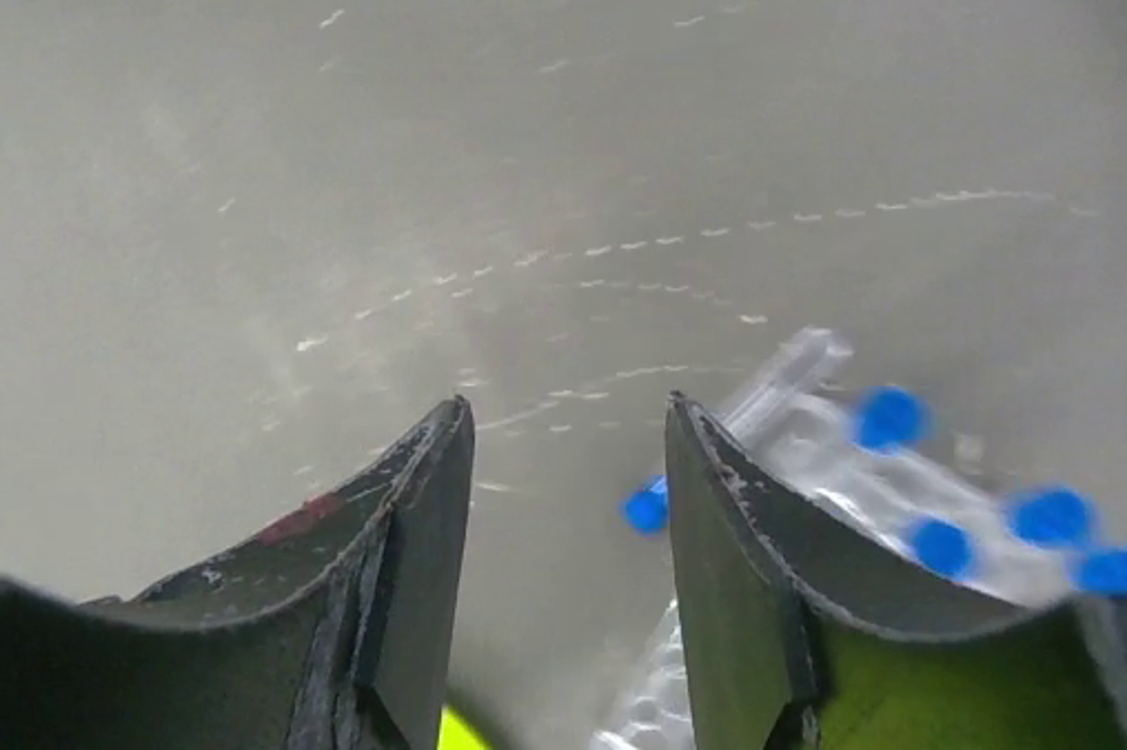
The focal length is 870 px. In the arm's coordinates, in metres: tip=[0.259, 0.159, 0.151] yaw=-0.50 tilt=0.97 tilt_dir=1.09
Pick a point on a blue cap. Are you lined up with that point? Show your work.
Blue cap: at (892, 418)
Spot straight below the gripper: (582, 405)
Gap right in the picture ≈ 0.072 m
Gap up in the picture ≈ 0.000 m
Picture right, in the arm's axes = (cos(yaw), sin(yaw)) = (cos(-0.50), sin(-0.50)) = (0.878, -0.479)
Picture up, in the arm's axes = (-sin(yaw), cos(yaw)) = (0.479, 0.878)
Move = gap right · picture right + gap up · picture up = 0.072 · (0.878, -0.479) + 0.000 · (0.479, 0.878) = (0.063, -0.034) m
Target = tip + move = (0.259, 0.159) + (0.063, -0.034) = (0.322, 0.125) m
Distance to move = √(0.063² + (-0.034)²) = 0.072 m
Lined up (within 0.02 m)? 0.072 ≥ 0.02, so no
